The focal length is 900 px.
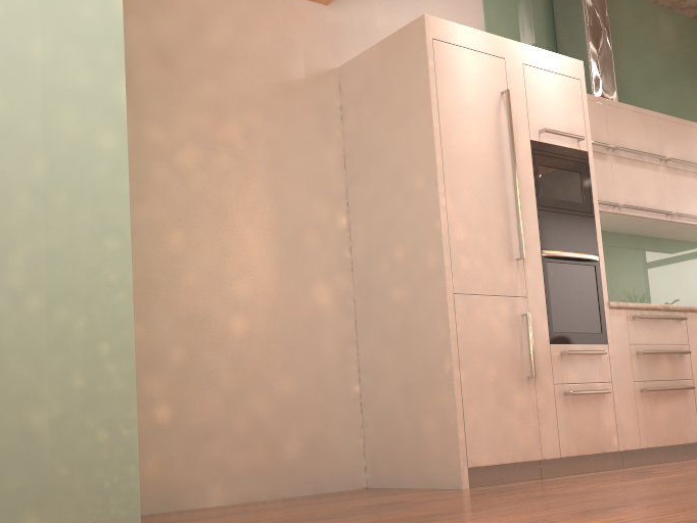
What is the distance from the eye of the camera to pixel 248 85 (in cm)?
464

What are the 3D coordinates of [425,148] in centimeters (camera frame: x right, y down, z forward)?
(37, -54, 437)

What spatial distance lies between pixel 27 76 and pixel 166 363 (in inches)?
78.4

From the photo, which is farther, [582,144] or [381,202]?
[582,144]

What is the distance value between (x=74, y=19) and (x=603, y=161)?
3.94 meters

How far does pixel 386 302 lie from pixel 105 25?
239cm

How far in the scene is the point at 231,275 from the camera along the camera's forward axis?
436 centimetres

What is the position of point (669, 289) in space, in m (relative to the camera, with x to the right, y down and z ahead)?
(2.32, 0.20, 6.44)

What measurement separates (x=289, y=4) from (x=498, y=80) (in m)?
1.18

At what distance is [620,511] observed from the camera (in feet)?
8.75

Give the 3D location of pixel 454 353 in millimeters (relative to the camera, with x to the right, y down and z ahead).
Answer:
(489, 428, 4140)

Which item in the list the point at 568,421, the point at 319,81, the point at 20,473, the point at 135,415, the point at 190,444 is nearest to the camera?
the point at 20,473

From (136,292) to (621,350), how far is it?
259 cm

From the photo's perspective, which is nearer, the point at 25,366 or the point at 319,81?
the point at 25,366

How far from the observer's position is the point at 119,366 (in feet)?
7.55

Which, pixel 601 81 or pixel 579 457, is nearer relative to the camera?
pixel 579 457

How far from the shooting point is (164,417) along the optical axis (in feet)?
13.2

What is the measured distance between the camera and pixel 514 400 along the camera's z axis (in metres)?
4.31

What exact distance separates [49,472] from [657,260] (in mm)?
5203

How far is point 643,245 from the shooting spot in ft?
20.8

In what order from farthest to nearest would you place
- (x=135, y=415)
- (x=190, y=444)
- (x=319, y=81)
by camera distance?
(x=319, y=81) > (x=190, y=444) > (x=135, y=415)

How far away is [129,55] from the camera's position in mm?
4272

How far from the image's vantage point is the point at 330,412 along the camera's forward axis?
14.9 ft
